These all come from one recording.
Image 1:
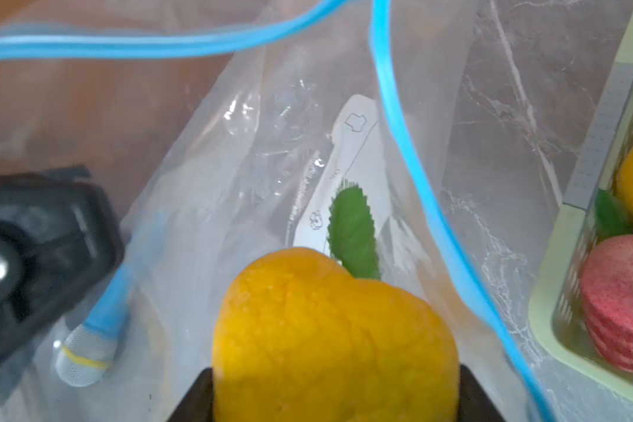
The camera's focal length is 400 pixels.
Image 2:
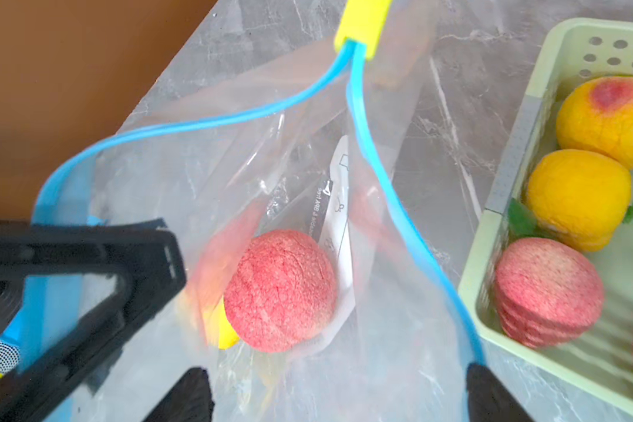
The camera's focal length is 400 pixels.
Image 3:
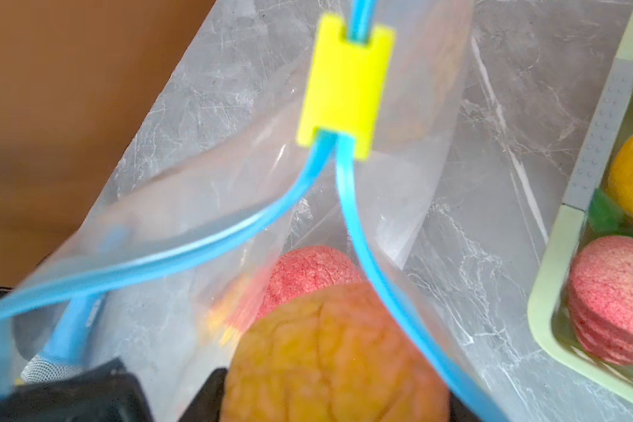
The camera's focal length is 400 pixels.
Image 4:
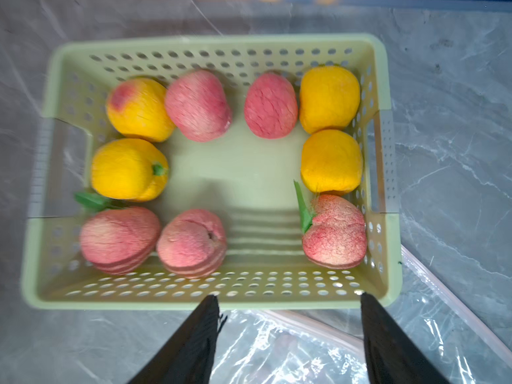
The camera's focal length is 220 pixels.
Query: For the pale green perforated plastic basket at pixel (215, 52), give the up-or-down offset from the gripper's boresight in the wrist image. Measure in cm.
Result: up by 9.5 cm
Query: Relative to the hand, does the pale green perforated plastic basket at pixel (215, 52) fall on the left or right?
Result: left
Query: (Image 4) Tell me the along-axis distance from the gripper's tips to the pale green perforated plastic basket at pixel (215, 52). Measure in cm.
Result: around 17.7 cm
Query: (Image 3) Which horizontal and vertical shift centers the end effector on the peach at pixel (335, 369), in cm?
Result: left by 0.1 cm, up by 2.1 cm
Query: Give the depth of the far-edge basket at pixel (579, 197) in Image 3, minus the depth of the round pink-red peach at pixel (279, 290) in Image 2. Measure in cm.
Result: -4.6 cm
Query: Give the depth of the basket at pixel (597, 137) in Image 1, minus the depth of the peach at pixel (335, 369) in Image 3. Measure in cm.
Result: 12.7 cm
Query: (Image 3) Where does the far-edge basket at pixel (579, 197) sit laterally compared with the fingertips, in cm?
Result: right by 11.7 cm
